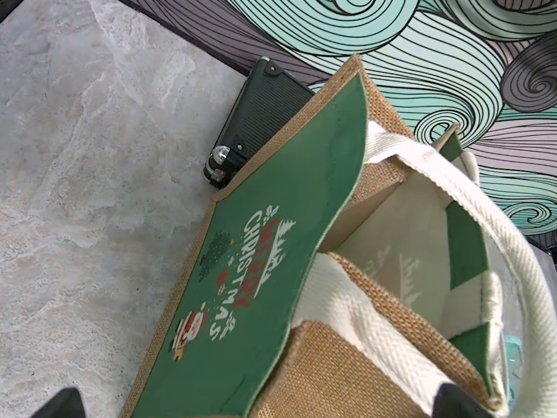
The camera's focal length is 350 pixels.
Quick check: fingertips to the black case @ (x=273, y=97), along the approach axis, how far? -> Roughly 0.435 m.
For the next grasp on the black case @ (x=273, y=97), shift left or shift right? -> Right.
